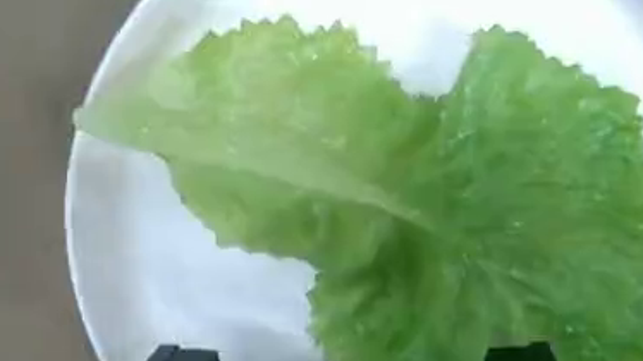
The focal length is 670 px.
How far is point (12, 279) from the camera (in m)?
0.195
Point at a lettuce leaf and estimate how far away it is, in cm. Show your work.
Position in the image: (468, 222)
Edges: (312, 305), (593, 79)
Size in pixels = √((593 − 312)² + (305 − 79)²) = 361 px
True size ≈ 10.1 cm
Depth = focal length × true size ÷ size in pixels = 670 × 10.1 ÷ 361 = 18.7 cm
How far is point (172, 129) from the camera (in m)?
0.169
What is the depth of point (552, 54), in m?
0.182
